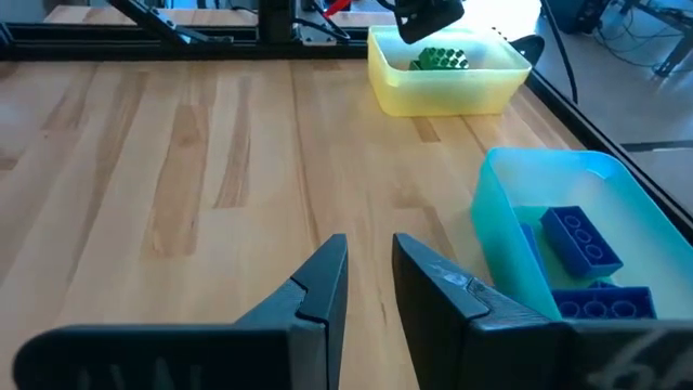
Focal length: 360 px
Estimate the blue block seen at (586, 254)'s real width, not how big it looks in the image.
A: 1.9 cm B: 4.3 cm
B
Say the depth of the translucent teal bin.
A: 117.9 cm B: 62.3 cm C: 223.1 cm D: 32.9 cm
D
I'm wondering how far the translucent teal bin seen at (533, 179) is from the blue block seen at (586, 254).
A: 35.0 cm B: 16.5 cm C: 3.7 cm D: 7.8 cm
D
